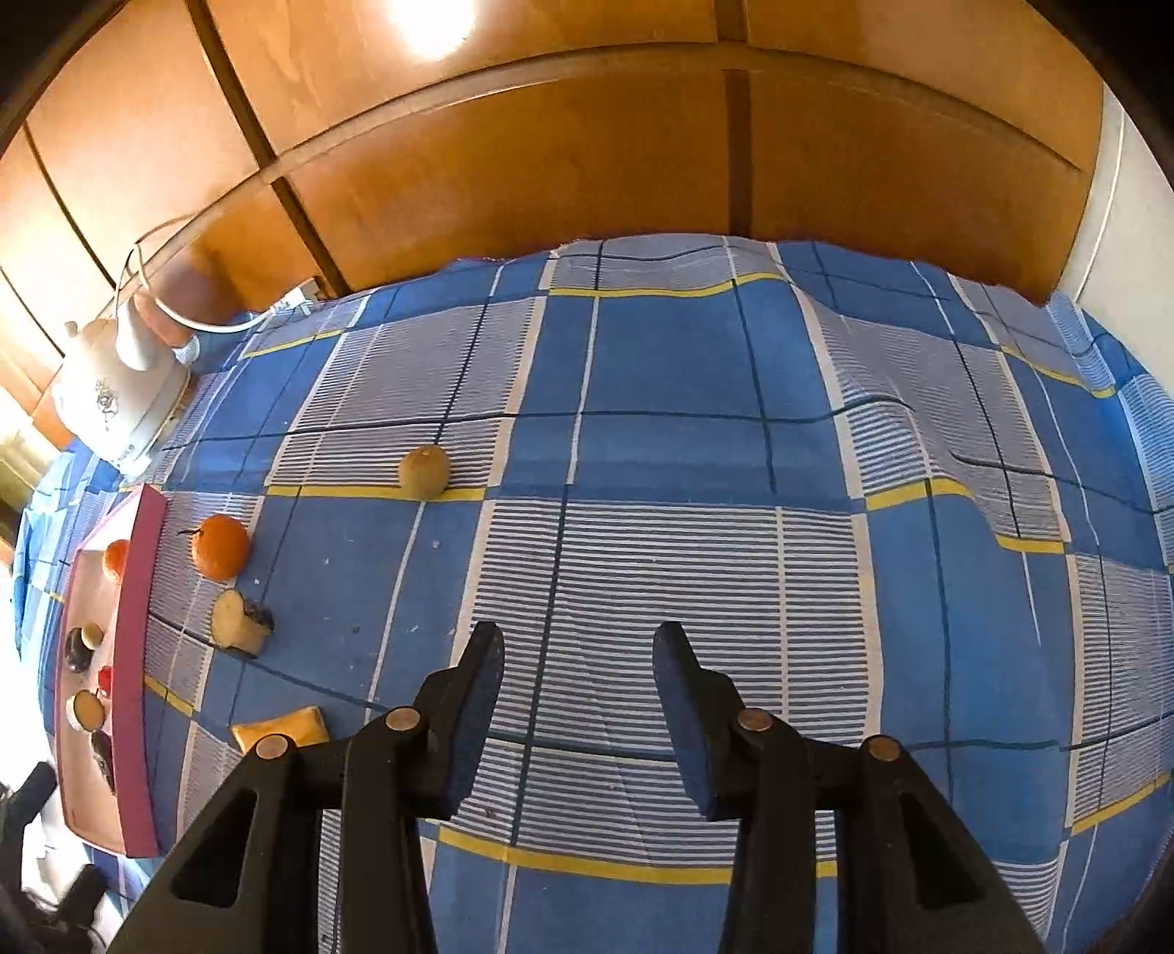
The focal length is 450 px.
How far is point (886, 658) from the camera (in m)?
0.14
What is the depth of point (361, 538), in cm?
21.8
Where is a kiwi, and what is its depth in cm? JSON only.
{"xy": [425, 470], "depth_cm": 21.0}
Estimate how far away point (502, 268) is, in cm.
30.9
